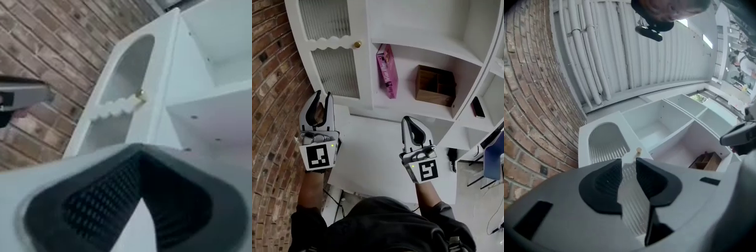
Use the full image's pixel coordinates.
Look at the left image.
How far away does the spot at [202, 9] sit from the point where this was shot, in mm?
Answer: Roughly 420mm from the viewpoint.
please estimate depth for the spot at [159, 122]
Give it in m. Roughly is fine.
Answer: 0.35m.
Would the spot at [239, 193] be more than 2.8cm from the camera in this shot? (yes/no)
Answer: yes
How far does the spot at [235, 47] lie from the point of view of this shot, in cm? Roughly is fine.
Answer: 50cm, roughly.
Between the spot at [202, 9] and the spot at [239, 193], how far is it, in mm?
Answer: 524mm or so.
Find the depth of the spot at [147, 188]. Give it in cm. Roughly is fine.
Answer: Estimated at 12cm.
